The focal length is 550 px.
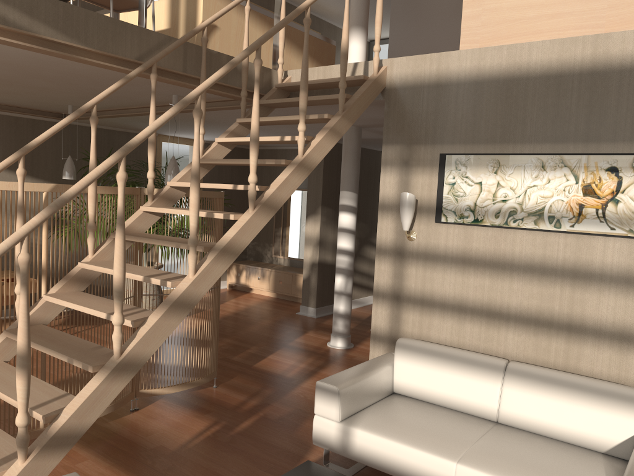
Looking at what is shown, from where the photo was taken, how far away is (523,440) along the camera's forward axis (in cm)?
296

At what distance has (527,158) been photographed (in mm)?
3518

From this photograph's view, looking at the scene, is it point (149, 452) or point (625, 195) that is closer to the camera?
point (625, 195)

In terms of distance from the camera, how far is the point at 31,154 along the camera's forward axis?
6.53 metres

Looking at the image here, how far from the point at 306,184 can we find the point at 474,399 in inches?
234

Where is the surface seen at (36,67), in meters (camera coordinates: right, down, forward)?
(-2.06, -1.25, 4.02)

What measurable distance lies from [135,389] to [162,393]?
7.8 inches

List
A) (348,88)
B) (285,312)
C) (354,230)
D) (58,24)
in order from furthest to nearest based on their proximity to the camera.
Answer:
(285,312), (354,230), (348,88), (58,24)

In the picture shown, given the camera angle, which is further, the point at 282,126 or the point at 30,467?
the point at 282,126

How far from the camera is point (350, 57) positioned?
5796 mm

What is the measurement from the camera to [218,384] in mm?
4689

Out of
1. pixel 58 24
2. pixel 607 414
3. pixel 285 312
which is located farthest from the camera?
pixel 285 312

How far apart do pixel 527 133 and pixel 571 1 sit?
0.89m

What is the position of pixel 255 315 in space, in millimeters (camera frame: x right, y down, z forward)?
(-828, 1036, 7378)

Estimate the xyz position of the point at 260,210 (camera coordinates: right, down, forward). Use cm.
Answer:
(-32, -16, 314)

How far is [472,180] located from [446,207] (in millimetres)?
261

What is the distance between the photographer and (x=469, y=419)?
3.21m

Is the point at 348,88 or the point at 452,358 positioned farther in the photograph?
the point at 348,88

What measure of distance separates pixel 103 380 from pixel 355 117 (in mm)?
2374

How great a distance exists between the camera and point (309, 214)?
745 cm

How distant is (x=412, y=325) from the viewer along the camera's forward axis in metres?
4.06

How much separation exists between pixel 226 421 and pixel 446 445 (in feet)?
5.72

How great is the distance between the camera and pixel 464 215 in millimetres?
3781
